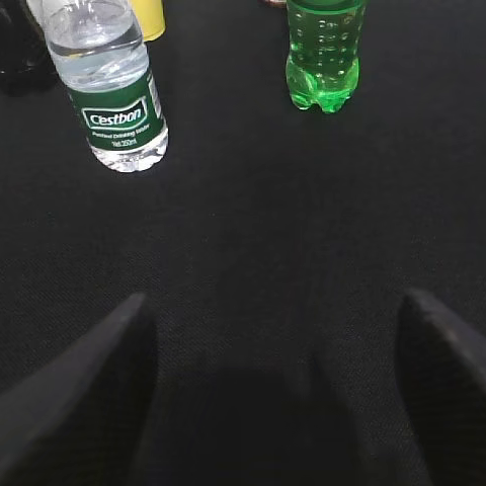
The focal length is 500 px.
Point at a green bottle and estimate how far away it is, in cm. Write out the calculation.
Location: (324, 52)
Endpoints: (288, 55), (359, 56)
Apparent size = √((359 − 288)² + (56 − 55)²) = 71 px
Physical size ≈ 5.4 cm
Distance from the camera = focal length × physical size / apparent size = 500 × 5.4 / 71 = 38.0 cm
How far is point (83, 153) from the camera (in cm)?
36.4
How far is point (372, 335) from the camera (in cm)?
27.5
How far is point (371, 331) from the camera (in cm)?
27.7
